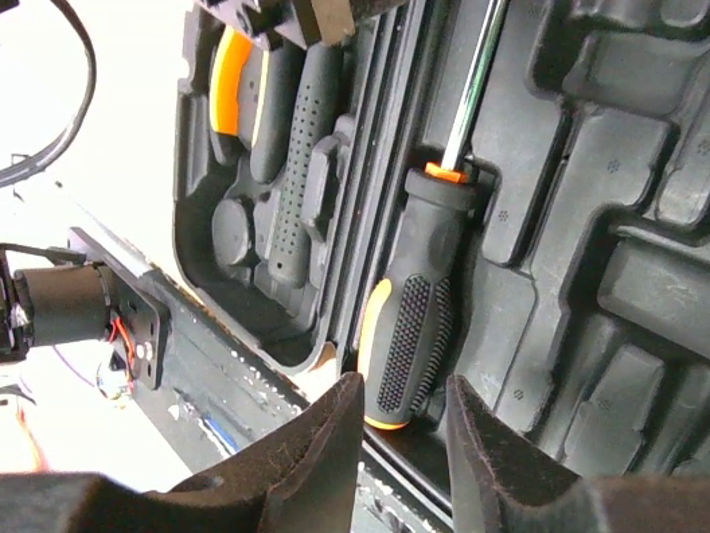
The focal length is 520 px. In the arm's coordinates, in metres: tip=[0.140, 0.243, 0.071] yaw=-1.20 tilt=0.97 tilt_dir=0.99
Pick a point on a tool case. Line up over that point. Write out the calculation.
Tool case: at (659, 265)
Spot straight below the gripper: (482, 365)
Offset right in the picture ≈ 0.054 m
Offset up in the picture ≈ 0.035 m
Picture right, in the arm's axes = (cos(yaw), sin(yaw)) = (cos(-1.20), sin(-1.20)) = (0.362, -0.932)
Picture up, in the arm's axes = (-sin(yaw), cos(yaw)) = (0.932, 0.362)
Move = offset right × picture right + offset up × picture up = 0.054 × (0.362, -0.932) + 0.035 × (0.932, 0.362) = (0.052, -0.038) m
Target = tip + move = (0.140, 0.243) + (0.052, -0.038) = (0.192, 0.205) m
Distance to move = √(0.052² + (-0.038)²) = 0.064 m
Already lined up (within 0.02 m)? 0.064 ≥ 0.02, so no
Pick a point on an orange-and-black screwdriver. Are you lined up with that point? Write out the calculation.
Orange-and-black screwdriver: at (408, 323)
Spot straight below the gripper: (482, 365)
Offset right in the picture ≈ -0.022 m
Offset up in the picture ≈ 0.014 m
Picture right, in the arm's axes = (cos(yaw), sin(yaw)) = (cos(-1.20), sin(-1.20)) = (0.362, -0.932)
Picture up, in the arm's axes = (-sin(yaw), cos(yaw)) = (0.932, 0.362)
Move = offset right × picture right + offset up × picture up = -0.022 × (0.362, -0.932) + 0.014 × (0.932, 0.362) = (0.005, 0.026) m
Target = tip + move = (0.140, 0.243) + (0.005, 0.026) = (0.145, 0.269) m
Distance to move = √(0.005² + 0.026²) = 0.026 m
Lined up (within 0.02 m)? 0.026 ≥ 0.02, so no
